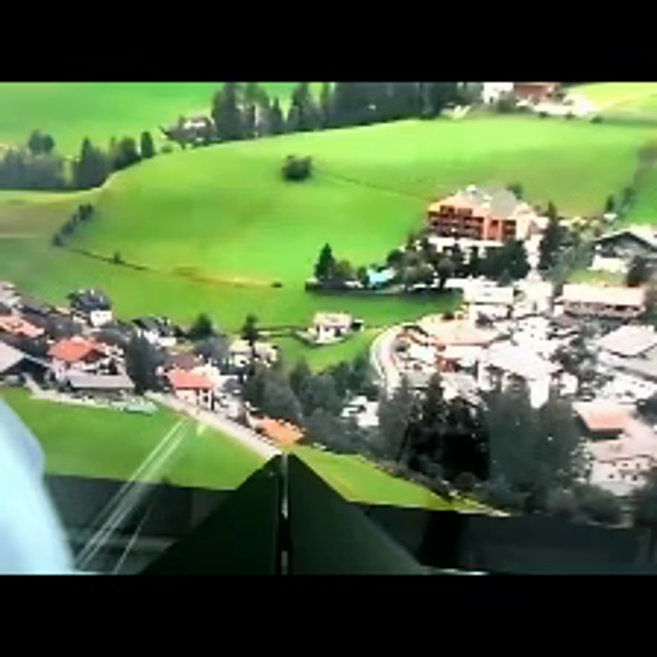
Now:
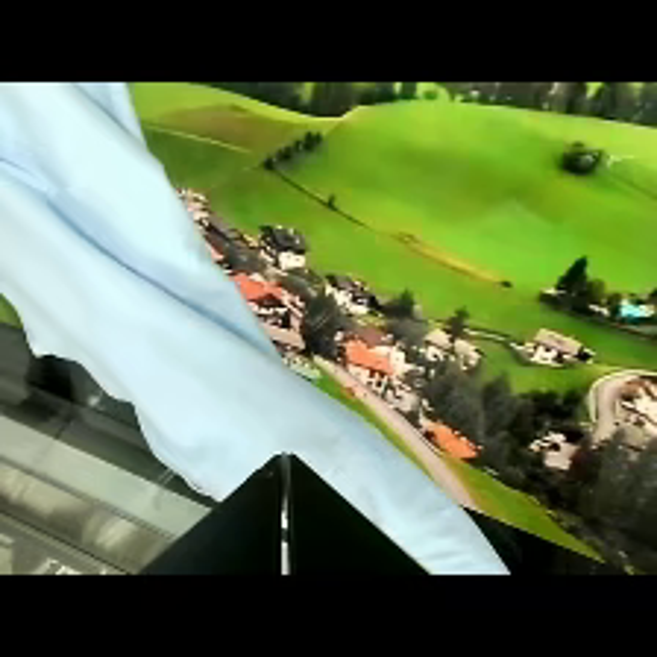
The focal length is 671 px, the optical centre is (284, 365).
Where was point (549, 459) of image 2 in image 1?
[361, 420]
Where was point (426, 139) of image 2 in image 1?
[175, 186]
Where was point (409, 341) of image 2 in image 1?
[218, 356]
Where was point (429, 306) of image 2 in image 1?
[224, 321]
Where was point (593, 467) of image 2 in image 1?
[396, 416]
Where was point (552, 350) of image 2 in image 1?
[330, 329]
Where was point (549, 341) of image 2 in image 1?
[326, 322]
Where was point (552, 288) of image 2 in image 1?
[313, 277]
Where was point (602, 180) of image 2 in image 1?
[318, 180]
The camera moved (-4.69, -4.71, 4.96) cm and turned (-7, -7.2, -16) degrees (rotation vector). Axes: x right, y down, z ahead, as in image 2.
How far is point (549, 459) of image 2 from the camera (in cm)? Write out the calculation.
Same point in image 1: (361, 420)
Lens distortion: small
Without the rotation = (361, 420) rotated by (7, 7.2, 16) degrees = (439, 370)
Disparity in x = 439 - 549 = -110 px
Pixels from centre = 439 - 284 = 155 px
Depth = (focal length · move right - pixels from centre · move ahead) / disparity = (671 · (-4.69) - 155 · 4.96) / (-110) = (-3146.99 - 768.8) / (-110) = -3915.79 / (-110) = 35.6 cm
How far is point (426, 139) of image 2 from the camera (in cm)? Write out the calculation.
Same point in image 1: (175, 186)
Lens distortion: small
Without the rotation = (175, 186) rotated by (7, 7.2, 16) degrees = (323, 85)
Disparity in x = 323 - 426 = -103 px
Pixels from centre = 323 - 284 = 39 px
Depth = (focal length · move right - pixels from centre · move ahead) / disparity = (671 · (-4.69) - 39 · 4.96) / (-103) = (-3146.99 - 193.44) / (-103) = -3340.43 / (-103) = 32.4 cm
